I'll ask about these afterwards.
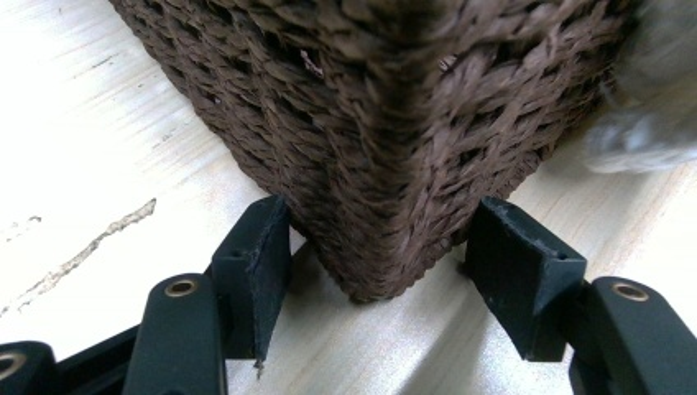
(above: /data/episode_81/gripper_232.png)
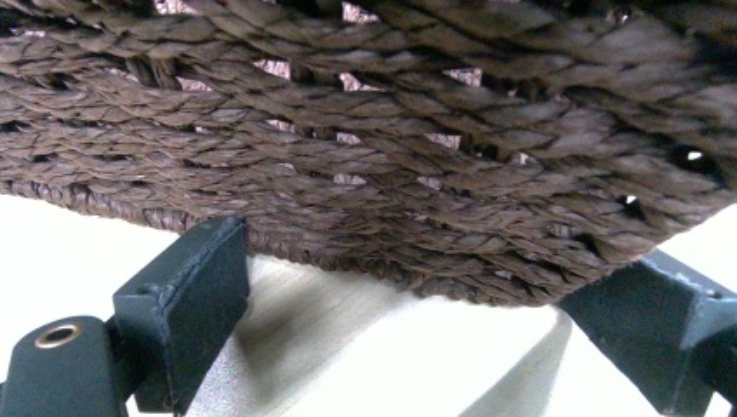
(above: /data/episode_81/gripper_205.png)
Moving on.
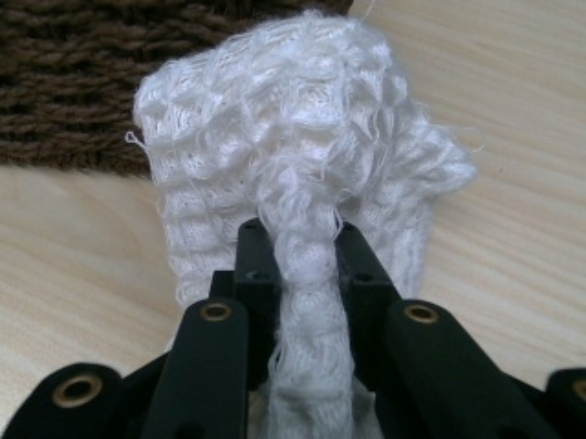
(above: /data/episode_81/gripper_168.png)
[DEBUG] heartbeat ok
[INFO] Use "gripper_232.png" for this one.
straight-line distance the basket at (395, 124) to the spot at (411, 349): 7.3 centimeters
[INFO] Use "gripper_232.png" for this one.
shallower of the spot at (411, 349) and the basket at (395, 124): the basket at (395, 124)
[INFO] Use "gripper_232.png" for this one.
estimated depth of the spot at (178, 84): 14.0 centimeters
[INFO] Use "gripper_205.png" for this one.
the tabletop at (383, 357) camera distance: 9.8 centimeters
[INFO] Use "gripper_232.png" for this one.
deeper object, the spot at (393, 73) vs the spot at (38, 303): the spot at (38, 303)
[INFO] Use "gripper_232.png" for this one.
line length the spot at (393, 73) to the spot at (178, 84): 12.9 centimeters
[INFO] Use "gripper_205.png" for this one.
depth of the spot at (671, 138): 4.9 centimeters
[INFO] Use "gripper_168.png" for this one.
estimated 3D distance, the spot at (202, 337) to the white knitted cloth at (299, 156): 4.6 centimeters
